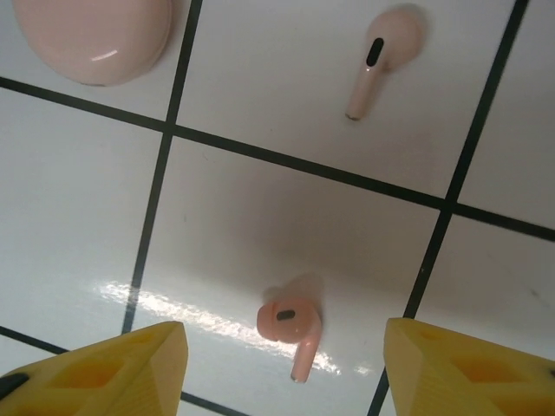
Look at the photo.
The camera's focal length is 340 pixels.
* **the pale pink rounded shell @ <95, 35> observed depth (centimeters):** 10.3
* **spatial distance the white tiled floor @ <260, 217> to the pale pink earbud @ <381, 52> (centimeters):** 6.4
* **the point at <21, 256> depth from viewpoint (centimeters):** 13.7
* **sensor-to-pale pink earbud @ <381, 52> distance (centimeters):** 9.8
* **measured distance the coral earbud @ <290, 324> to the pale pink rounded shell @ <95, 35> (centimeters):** 10.9
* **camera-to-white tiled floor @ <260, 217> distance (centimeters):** 12.2
